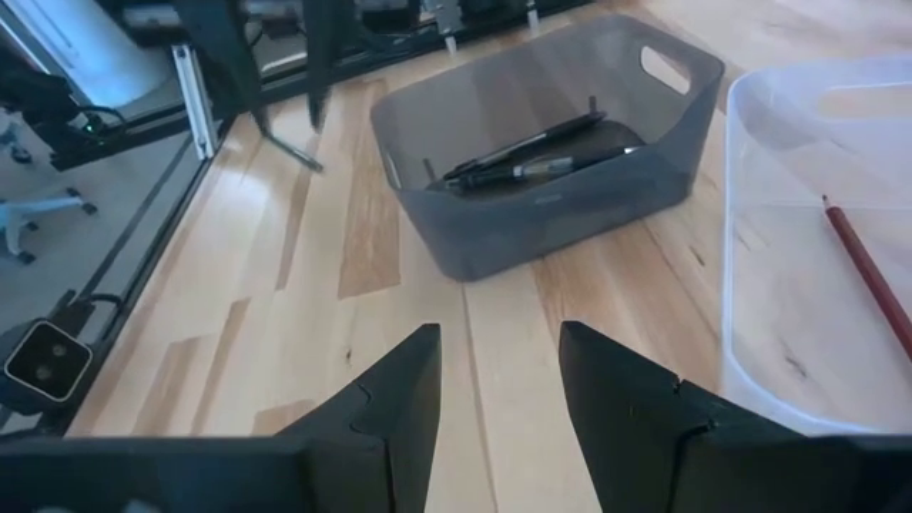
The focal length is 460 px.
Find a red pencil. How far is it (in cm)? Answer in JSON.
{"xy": [891, 307], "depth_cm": 21.3}
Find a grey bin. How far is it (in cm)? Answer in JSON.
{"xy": [473, 109], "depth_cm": 38.7}
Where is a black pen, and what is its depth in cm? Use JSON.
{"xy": [590, 118], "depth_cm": 38.5}
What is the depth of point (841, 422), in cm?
18.9
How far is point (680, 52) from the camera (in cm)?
28.4
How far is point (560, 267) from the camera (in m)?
0.289
